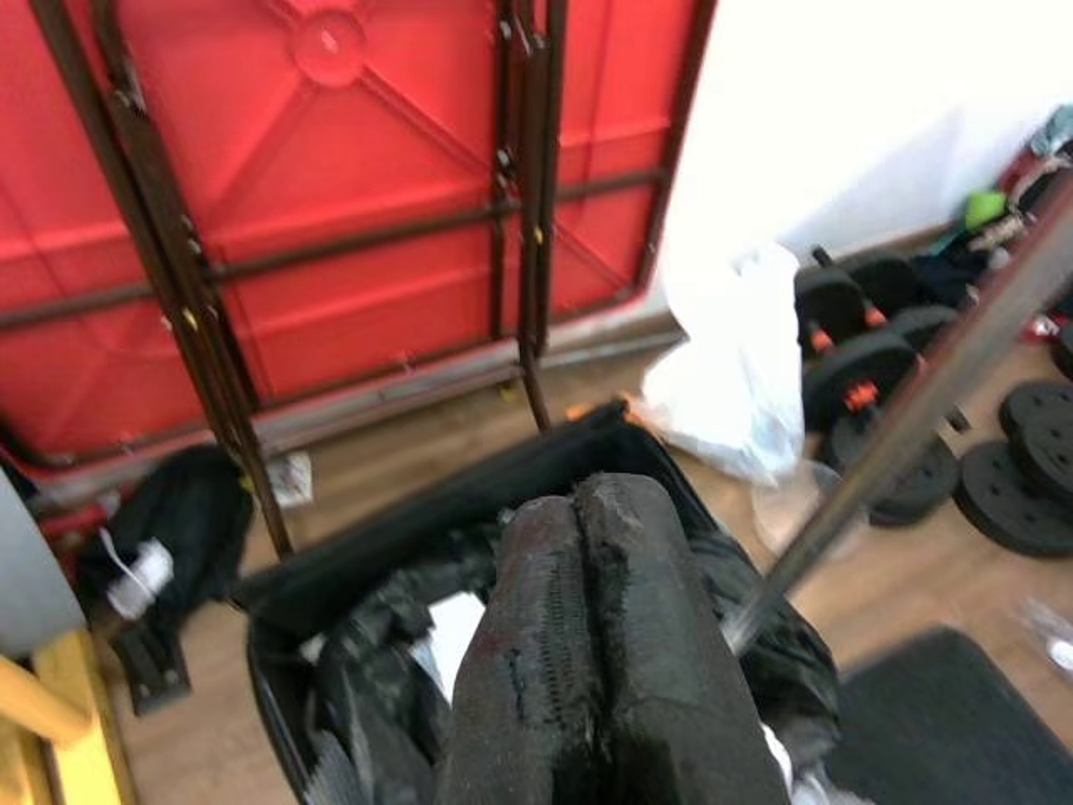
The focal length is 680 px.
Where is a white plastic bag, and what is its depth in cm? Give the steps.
Location: (721, 394)
Endpoints: (717, 266), (725, 470)
Size in the image = √((725 − 717)² + (470 − 266)²) = 204 px
True size ≈ 30.4 cm
Distance = focal length × true size ÷ size in the image = 680 × 30.4 ÷ 204 = 101.3 cm
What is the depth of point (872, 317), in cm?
114.8
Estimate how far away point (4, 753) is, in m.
0.69
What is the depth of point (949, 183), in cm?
135.5
